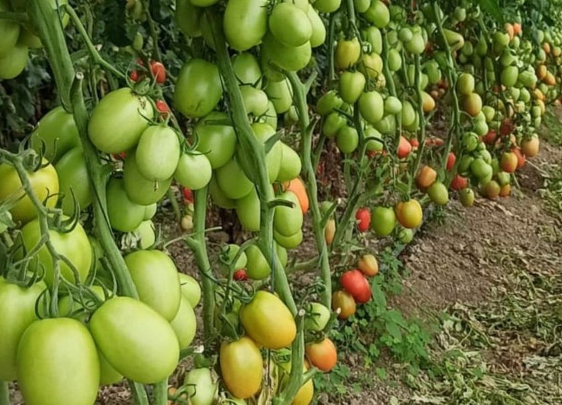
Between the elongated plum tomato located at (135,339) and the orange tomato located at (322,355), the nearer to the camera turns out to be the elongated plum tomato.
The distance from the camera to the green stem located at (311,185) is 5.9 ft.
